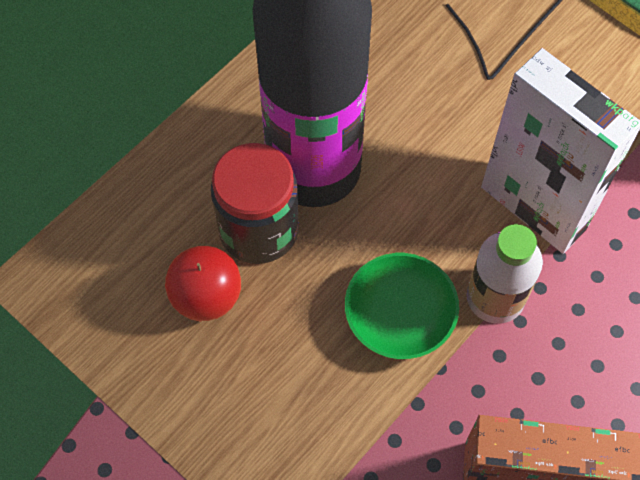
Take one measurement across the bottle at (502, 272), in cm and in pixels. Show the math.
Real size ≈ 4.9 cm
Edge pixels: (475, 263), (534, 283)
Apparent size = sqrt((534 - 475)^2 + (283 - 263)^2) = 62 px
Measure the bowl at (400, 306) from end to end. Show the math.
Real size ≈ 9.7 cm
Edge pixels: (345, 306), (458, 306)
Apparent size = 458 - 345 = 113 px
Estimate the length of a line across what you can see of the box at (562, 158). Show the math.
Real size ≈ 10.6 cm
Edge pixels: (503, 114), (606, 191)
Apparent size = sqrt((606 - 503)^2 + (191 - 114)^2) = 129 px
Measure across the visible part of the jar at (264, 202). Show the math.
Real size ≈ 7.0 cm
Edge pixels: (213, 205), (297, 201)
Apparent size = sqrt((297 - 213)^2 + (205 - 201)^2) = 84 px
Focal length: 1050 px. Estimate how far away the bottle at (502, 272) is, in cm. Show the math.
Distance = focal length * real size / apparent size = 1050 * 4.9 / 62 = 83.0 cm
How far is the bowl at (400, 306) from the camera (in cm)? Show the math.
Distance = focal length * real size / apparent size = 1050 * 9.7 / 113 = 90.1 cm
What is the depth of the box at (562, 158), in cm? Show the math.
Distance = focal length * real size / apparent size = 1050 * 10.6 / 129 = 86.3 cm
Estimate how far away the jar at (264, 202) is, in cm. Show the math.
Distance = focal length * real size / apparent size = 1050 * 7.0 / 84 = 87.5 cm
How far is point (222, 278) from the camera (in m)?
0.875
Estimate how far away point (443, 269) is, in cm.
93.8
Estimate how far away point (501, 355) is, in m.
0.904
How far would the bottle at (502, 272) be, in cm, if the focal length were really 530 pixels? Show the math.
Distance = focal length * real size / apparent size = 530 * 4.9 / 62 = 41.9 cm
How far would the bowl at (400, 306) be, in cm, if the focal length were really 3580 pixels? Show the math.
Distance = focal length * real size / apparent size = 3580 * 9.7 / 113 = 307.3 cm
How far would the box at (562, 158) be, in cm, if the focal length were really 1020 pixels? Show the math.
Distance = focal length * real size / apparent size = 1020 * 10.6 / 129 = 83.8 cm
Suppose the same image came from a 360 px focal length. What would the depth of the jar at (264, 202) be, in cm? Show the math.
Distance = focal length * real size / apparent size = 360 * 7.0 / 84 = 30.0 cm
